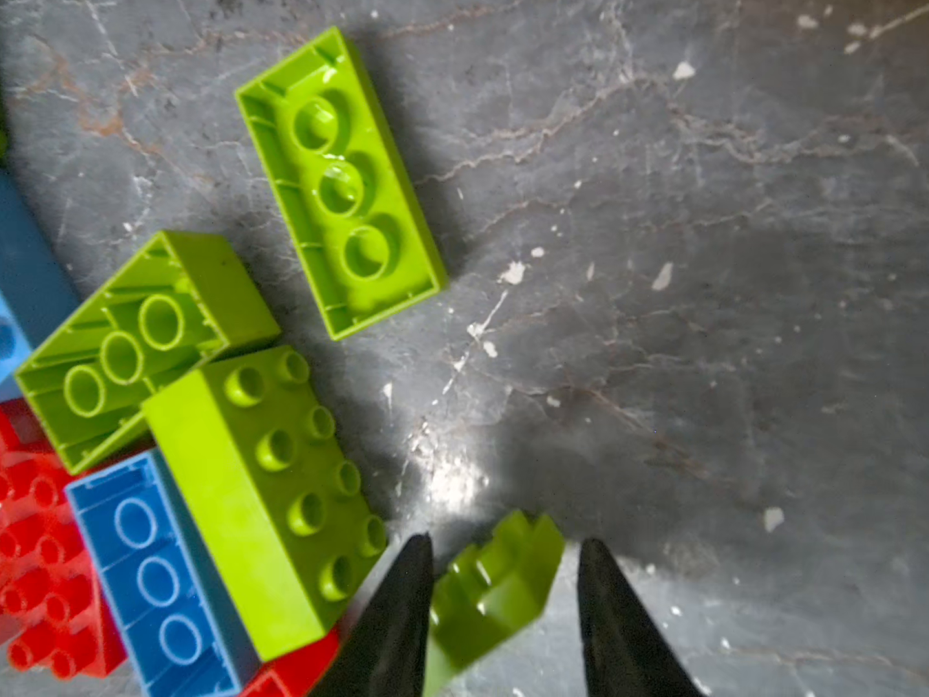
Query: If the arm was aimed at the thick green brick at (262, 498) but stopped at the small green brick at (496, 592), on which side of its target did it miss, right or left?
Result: Right.
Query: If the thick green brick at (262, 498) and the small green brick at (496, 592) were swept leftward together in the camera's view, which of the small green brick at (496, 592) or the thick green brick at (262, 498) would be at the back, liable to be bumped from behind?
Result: The small green brick.
